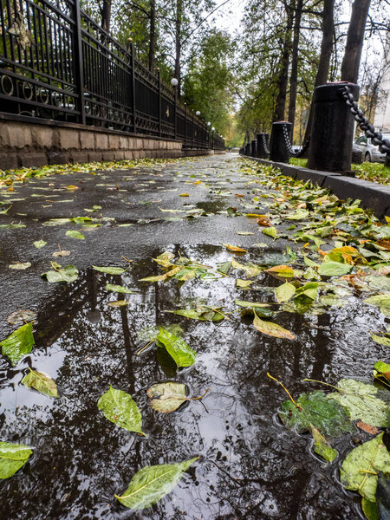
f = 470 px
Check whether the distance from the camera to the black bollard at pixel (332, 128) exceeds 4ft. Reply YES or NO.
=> YES
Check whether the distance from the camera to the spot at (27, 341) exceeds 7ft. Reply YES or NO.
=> NO
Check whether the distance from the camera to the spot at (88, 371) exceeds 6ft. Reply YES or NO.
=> NO
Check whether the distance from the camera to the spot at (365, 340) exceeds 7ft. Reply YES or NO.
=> NO
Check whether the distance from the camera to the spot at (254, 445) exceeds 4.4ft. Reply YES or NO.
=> NO
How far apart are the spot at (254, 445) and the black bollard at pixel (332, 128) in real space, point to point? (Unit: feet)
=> 6.9ft
